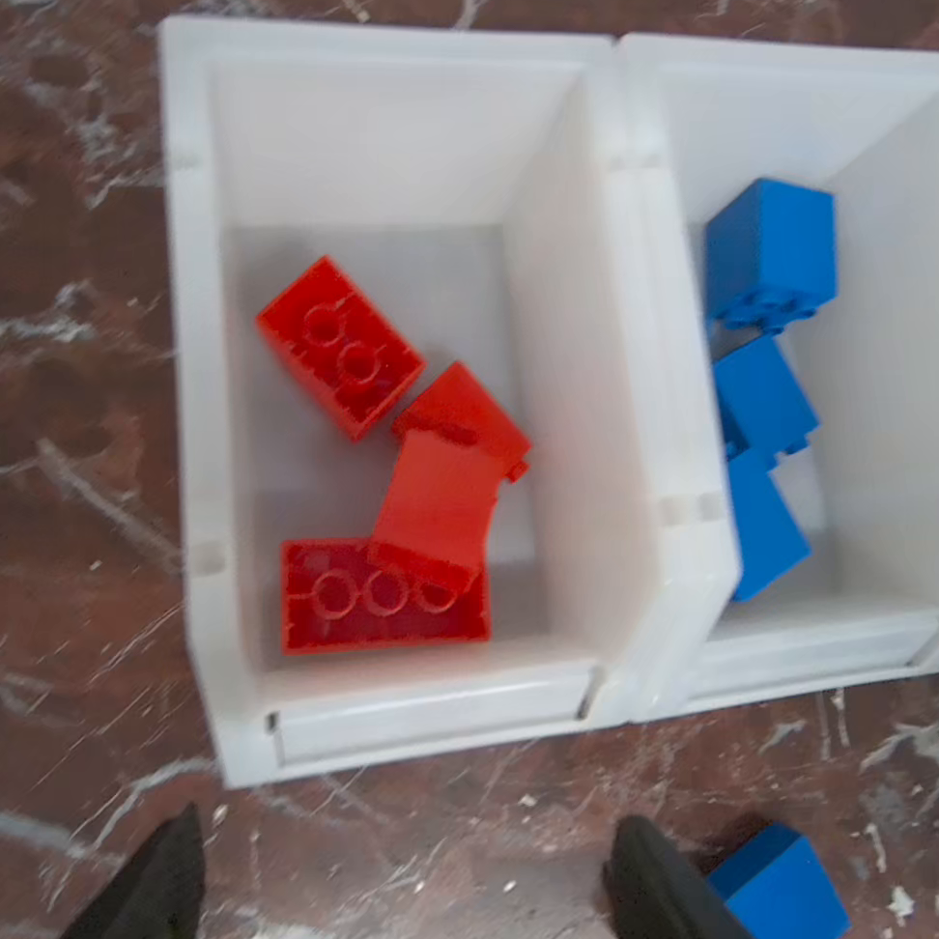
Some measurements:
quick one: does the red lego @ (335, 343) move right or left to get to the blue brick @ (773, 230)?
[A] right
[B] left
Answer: [A] right
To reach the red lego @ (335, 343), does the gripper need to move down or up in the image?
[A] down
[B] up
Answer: [B] up
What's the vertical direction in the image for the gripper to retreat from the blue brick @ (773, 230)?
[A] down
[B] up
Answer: [A] down
